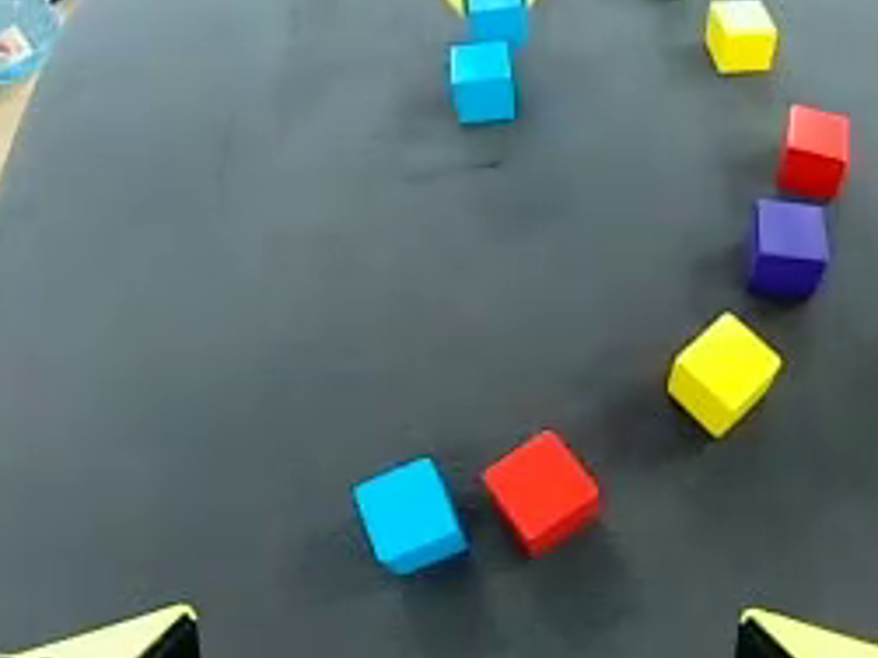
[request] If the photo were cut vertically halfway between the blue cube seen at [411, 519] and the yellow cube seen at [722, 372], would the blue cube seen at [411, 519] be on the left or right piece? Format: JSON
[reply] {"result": "left"}
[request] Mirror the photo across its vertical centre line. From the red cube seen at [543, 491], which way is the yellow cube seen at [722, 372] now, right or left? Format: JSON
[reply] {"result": "left"}
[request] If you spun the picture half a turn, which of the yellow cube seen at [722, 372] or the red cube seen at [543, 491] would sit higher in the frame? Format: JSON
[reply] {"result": "the red cube"}
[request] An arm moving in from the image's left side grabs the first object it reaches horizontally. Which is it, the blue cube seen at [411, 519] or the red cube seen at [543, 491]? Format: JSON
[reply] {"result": "the blue cube"}
